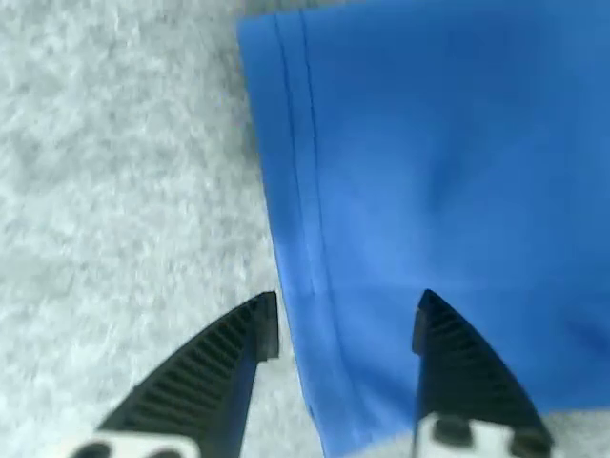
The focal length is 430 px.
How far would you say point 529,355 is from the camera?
0.641 feet

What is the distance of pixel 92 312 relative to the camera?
177mm

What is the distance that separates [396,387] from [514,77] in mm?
133

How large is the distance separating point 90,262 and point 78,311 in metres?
0.026

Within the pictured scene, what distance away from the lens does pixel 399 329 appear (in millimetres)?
182

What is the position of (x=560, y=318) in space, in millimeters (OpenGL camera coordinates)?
(115, -40, -189)

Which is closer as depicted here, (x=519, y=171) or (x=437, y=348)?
(x=437, y=348)

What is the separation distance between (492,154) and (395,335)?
8.2cm

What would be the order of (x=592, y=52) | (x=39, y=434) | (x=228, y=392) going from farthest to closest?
(x=39, y=434) → (x=592, y=52) → (x=228, y=392)

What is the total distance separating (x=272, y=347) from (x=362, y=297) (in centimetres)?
6.0

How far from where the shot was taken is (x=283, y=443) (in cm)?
23.2

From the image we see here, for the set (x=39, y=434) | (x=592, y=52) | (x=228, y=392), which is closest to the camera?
(x=228, y=392)

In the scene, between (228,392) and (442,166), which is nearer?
(228,392)

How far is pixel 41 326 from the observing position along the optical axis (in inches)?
7.02

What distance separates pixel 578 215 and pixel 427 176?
0.064m

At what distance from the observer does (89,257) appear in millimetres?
163

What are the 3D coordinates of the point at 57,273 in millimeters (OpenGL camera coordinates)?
(-91, -18, -166)

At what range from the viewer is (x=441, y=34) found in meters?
0.139

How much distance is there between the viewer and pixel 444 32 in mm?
138

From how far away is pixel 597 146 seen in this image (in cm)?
15.8

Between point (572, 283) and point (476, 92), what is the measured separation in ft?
0.311

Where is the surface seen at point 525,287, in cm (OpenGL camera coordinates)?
(9.6, -2.6, -18.4)

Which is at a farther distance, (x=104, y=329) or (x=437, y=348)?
(x=104, y=329)
